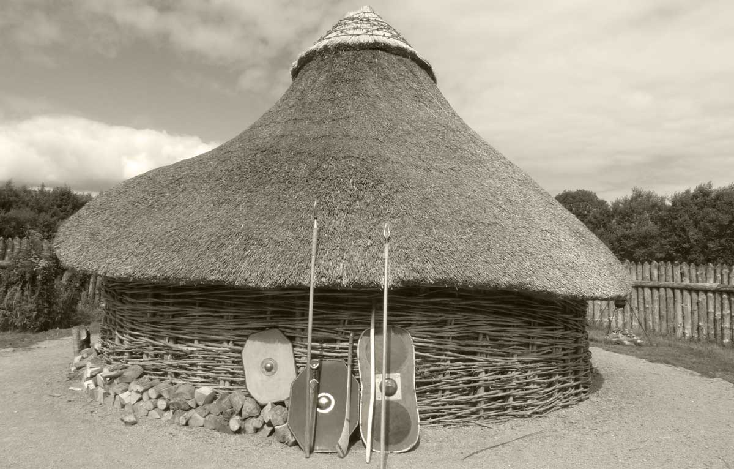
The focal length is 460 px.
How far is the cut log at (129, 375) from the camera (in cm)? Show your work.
Endpoints: (119, 381), (142, 367)
Physical span ≈ 35.7 cm
Span in the image = sqrt((142 - 119)^2 + (381 - 367)^2) = 27 px
Depth = focal length * physical span / span in the image = 460 * 35.7 / 27 = 608.2 cm
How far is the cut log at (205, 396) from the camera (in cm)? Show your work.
Endpoints: (194, 395), (216, 395)
Physical span ≈ 26.1 cm
Span in the image = 216 - 194 = 22 px
Depth = focal length * physical span / span in the image = 460 * 26.1 / 22 = 545.7 cm
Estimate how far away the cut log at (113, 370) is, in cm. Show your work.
Endpoints: (99, 374), (126, 367)
Physical span ≈ 38.1 cm
Span in the image = sqrt((126 - 99)^2 + (374 - 367)^2) = 28 px
Depth = focal length * physical span / span in the image = 460 * 38.1 / 28 = 625.9 cm
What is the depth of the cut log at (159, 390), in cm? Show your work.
Endpoints: (148, 396), (170, 383)
Physical span ≈ 32.5 cm
Span in the image = sqrt((170 - 148)^2 + (396 - 383)^2) = 26 px
Depth = focal length * physical span / span in the image = 460 * 32.5 / 26 = 575.0 cm
